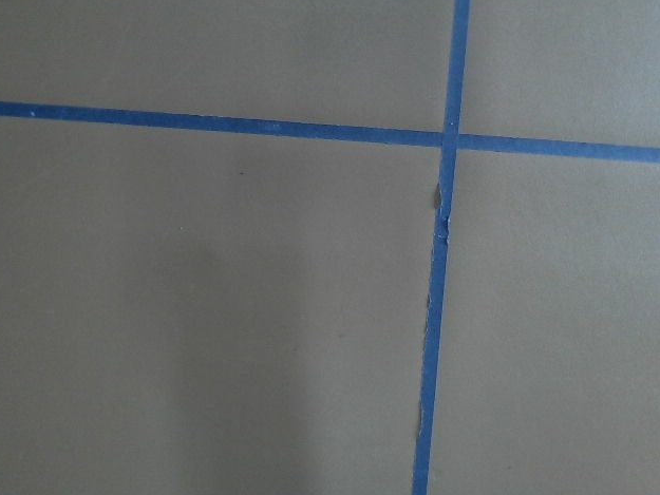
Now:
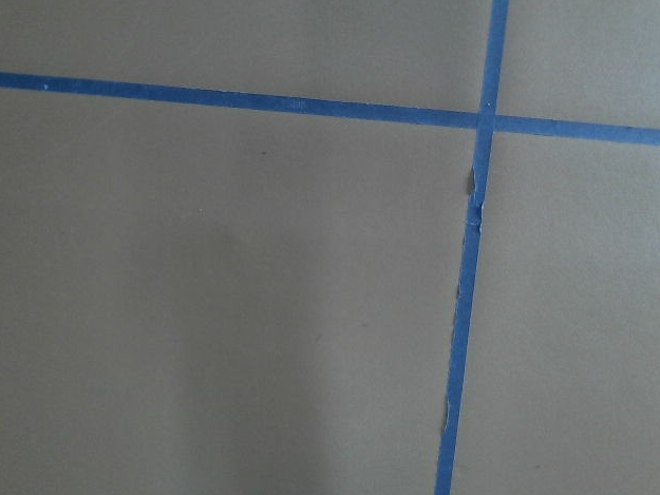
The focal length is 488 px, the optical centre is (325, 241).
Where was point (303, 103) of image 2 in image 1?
[278, 126]
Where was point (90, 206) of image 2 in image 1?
[76, 226]
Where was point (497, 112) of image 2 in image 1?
[460, 131]
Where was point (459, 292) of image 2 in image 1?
[430, 302]
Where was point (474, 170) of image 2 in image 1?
[440, 186]
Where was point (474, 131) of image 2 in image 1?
[439, 149]
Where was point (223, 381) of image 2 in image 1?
[206, 392]
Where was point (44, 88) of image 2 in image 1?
[31, 115]
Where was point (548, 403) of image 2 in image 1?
[517, 406]
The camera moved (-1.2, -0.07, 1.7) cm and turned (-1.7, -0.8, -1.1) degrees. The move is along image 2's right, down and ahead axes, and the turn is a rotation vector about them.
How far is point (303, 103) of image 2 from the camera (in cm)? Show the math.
Same point in image 1: (278, 126)
Lens distortion: small
Corrected for the turn = (278, 126) rotated by (1.7, 0.8, 1.1) degrees = (287, 110)
Shift in x = 287 - 303 = -16 px
Pixels from centre = 287 - 325 = -38 px
Depth = (focal length * move right - pixels from centre * move ahead) / shift = (488 * (-1.2) - (-38) * 1.7) / (-16) = (-585.6 - (-64.6)) / (-16) = -521 / (-16) = 32.6 cm
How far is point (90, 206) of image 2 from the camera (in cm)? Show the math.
Same point in image 1: (76, 226)
Lens distortion: small
Corrected for the turn = (76, 226) rotated by (1.7, 0.8, 1.1) degrees = (85, 207)
Shift in x = 85 - 90 = -5 px, too small to triangulate
Depth ≈ 33.0 cm
